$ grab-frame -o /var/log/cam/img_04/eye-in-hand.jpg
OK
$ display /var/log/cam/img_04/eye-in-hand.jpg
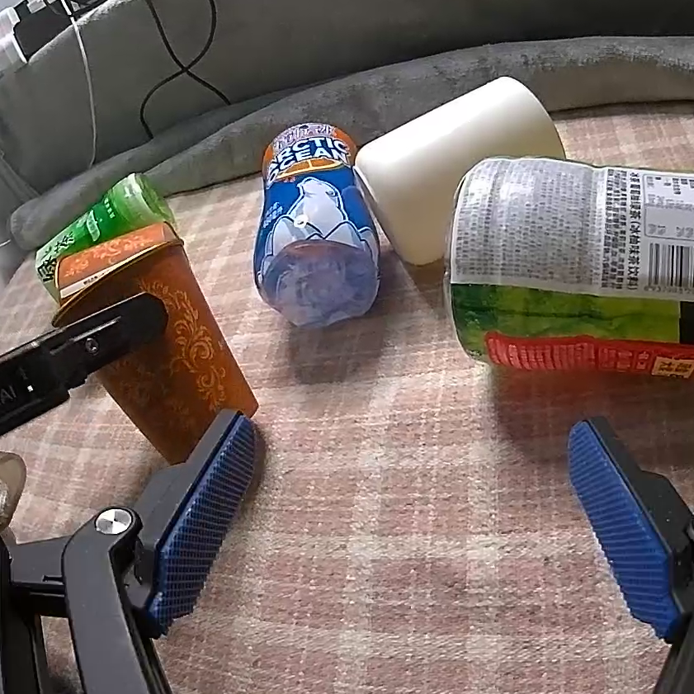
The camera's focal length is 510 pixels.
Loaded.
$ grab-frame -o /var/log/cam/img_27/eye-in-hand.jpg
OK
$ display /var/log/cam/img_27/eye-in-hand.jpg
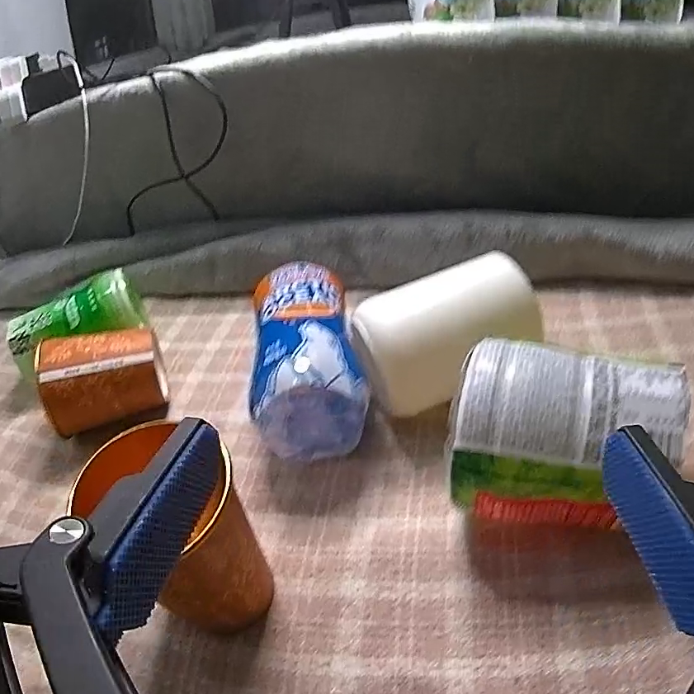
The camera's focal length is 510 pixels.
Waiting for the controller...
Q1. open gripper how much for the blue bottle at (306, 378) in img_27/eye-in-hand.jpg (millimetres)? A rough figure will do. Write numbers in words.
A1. Fifty-eight millimetres.

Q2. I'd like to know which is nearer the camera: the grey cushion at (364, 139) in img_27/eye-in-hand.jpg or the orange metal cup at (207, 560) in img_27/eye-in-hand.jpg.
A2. The orange metal cup.

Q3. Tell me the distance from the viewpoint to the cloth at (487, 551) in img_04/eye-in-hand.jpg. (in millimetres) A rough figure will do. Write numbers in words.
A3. One hundred sixty-three millimetres.

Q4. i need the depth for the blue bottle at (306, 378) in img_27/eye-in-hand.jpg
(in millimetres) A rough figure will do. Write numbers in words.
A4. Two hundred thirty-nine millimetres.

